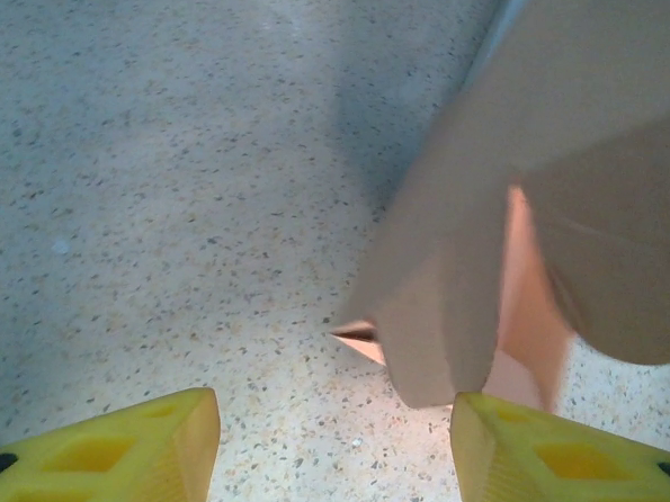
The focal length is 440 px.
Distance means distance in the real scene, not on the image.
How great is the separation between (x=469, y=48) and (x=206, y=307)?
290 mm

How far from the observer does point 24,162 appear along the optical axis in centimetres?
22.4

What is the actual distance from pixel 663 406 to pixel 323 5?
35.5 cm

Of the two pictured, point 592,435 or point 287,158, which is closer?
point 592,435

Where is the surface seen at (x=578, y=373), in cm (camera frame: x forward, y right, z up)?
(26.2, 14.6, -7.3)

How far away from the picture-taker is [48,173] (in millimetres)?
225

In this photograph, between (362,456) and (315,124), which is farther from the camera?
(315,124)

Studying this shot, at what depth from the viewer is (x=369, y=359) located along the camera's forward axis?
0.232 metres

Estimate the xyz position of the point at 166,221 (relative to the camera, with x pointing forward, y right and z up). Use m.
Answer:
(0.232, -0.090, 0.016)

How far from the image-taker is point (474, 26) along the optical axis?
36.6 centimetres

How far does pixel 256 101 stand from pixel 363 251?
11.8cm

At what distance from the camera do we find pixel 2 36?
0.814 ft

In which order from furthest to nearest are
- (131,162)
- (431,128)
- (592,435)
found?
1. (431,128)
2. (131,162)
3. (592,435)

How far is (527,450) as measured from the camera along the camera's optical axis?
0.217ft

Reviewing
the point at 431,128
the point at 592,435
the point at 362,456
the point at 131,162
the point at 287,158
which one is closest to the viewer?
the point at 592,435

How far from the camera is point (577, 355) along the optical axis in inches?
10.50

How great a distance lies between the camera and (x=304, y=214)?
0.838ft

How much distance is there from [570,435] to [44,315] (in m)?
0.215

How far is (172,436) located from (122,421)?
0.011 metres

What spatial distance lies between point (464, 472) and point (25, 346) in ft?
0.645

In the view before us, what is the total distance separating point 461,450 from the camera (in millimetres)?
88

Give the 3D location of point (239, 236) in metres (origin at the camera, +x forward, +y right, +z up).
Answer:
(0.239, -0.052, 0.008)

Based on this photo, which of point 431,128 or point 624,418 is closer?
point 624,418
